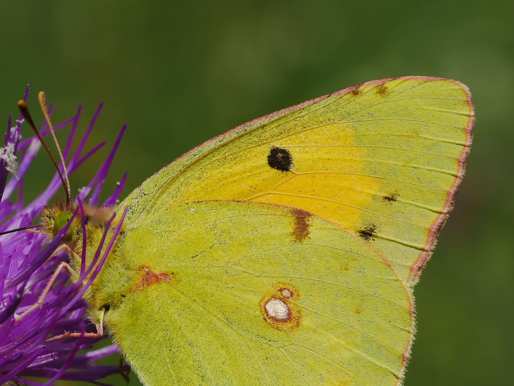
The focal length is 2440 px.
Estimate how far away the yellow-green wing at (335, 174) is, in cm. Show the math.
Opposite edges: (132, 192), (431, 254)
Actual size ~ 2.1 cm
Apparent size = sqrt((431 - 132)**2 + (254 - 192)**2) = 305 px
Depth = focal length * actual size / apparent size = 2440 * 2.1 / 305 = 16.8 cm
